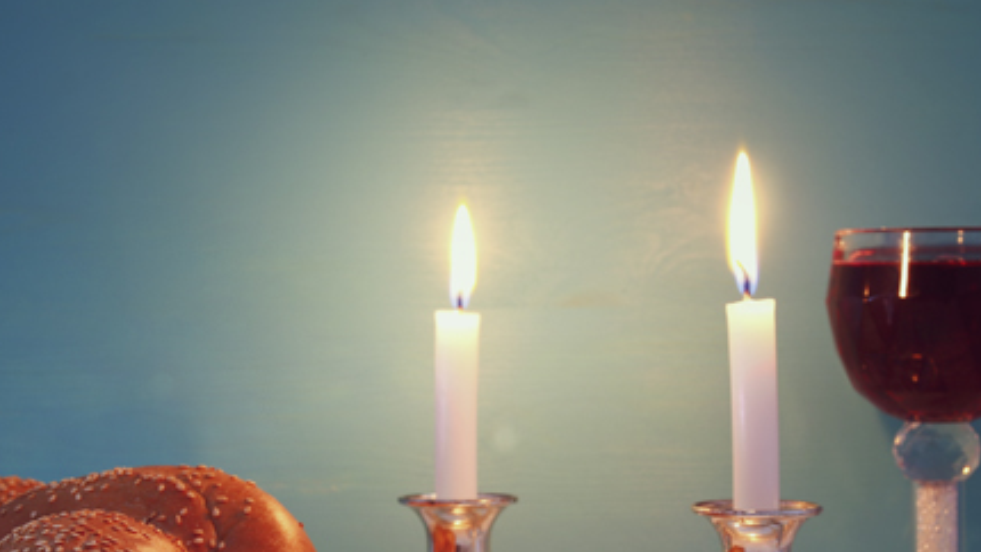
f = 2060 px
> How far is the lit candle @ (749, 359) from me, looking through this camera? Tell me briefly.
I'd estimate 0.82 metres.
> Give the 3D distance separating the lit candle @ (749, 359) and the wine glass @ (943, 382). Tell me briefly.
I'd say 0.12 metres.
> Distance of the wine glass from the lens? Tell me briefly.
Its depth is about 0.89 metres.
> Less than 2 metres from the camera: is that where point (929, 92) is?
Yep.
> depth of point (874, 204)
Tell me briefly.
That's 0.99 metres.
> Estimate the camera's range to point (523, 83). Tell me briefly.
Point (523, 83) sits about 0.99 metres away.
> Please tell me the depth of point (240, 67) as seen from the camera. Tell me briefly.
It's 1.00 metres away.
